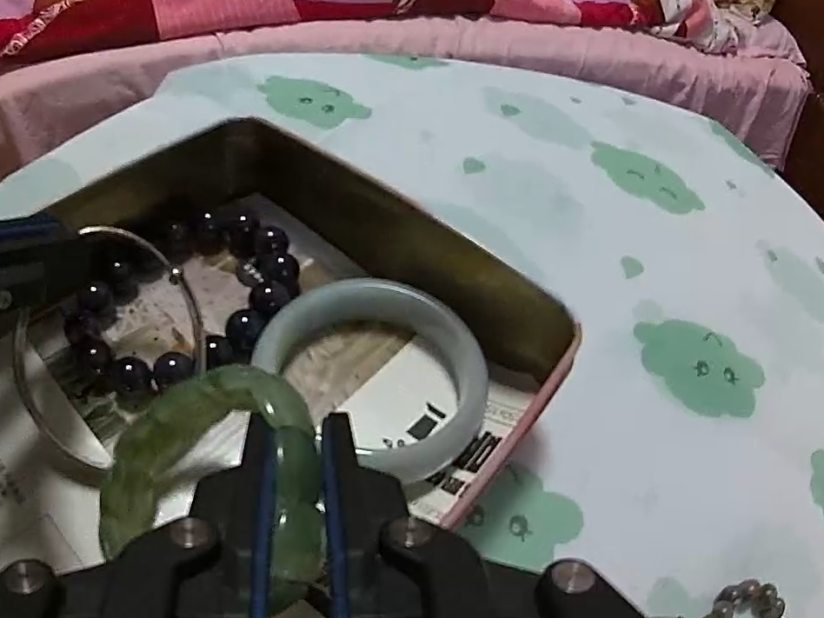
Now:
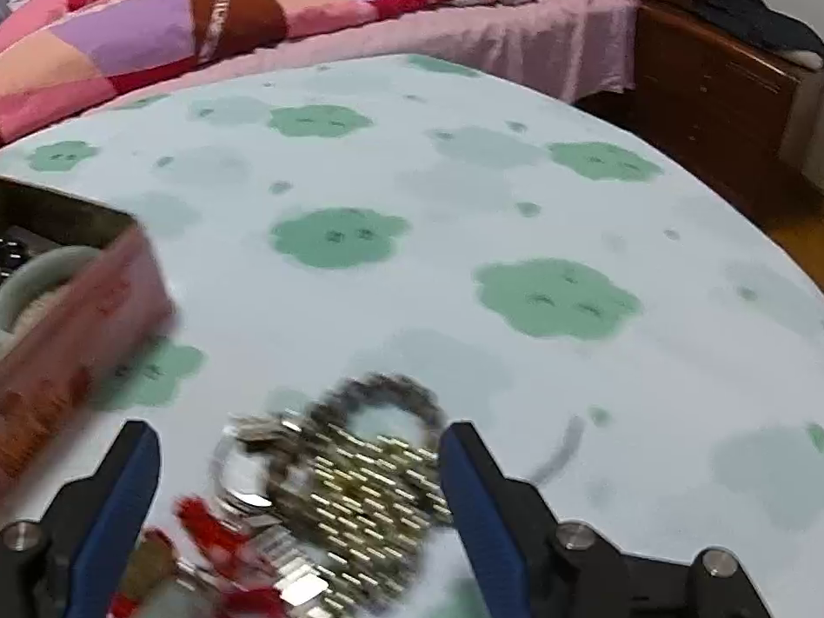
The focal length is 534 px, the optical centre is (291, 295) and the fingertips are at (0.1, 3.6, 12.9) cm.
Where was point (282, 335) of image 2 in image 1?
[663, 500]
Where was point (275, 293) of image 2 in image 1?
[653, 433]
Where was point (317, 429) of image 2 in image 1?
out of view
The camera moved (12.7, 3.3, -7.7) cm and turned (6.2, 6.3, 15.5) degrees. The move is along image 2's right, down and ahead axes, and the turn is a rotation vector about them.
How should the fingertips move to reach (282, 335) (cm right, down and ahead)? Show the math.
Match in image 1: (663, 500)
Lens distortion: too large to triangulate
Depth by eye ≈ 21.8 cm
Right of the camera = (x - centre x) · depth / focal length = (282 - 291) · 21.8 / 534 = -0.4 cm
Down from the camera = (y - centre y) · depth / focal length = (335 - 295) · 21.8 / 534 = 1.6 cm
Offset = (right, down, depth) - fingertips = (-0.4, 1.6, 21.8) - (0.1, 3.6, 12.9) = (-0.5, -2.0, 8.9) cm
If I closed now, would that point be between the fingertips? no
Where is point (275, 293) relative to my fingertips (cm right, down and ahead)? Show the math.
Match in image 1: (653, 433)
Lens distortion: too large to triangulate
Depth by eye ≈ 23.5 cm
Right of the camera = (x - centre x) · depth / focal length = (275 - 291) · 23.5 / 534 = -0.7 cm
Down from the camera = (y - centre y) · depth / focal length = (293 - 295) · 23.5 / 534 = -0.1 cm
Offset = (right, down, depth) - fingertips = (-0.7, -0.1, 23.5) - (0.1, 3.6, 12.9) = (-0.8, -3.7, 10.6) cm
If I closed now, would that point be between the fingertips? no
